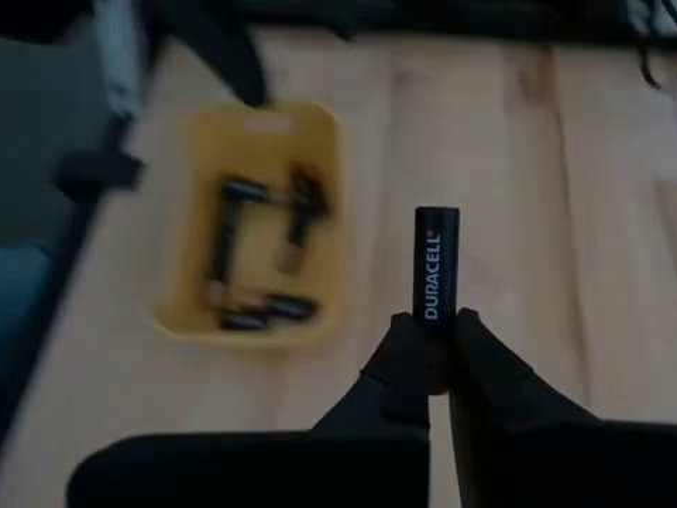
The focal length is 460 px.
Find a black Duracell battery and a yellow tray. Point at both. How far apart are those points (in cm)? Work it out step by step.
Black Duracell battery: at (436, 268), depth ≈ 9.8 cm
Yellow tray: at (254, 227), depth ≈ 30.8 cm
Difference in the image plane ≈ 10.0 cm
Depth difference = 30.8 − 9.8 = 21.0 cm
Straight-line distance = √(difference in the image plane² + depth difference²) = √(10.0² + 21.0²) = 23.3 cm
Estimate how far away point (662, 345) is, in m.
0.28
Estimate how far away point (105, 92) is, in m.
0.36
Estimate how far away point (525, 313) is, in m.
0.29
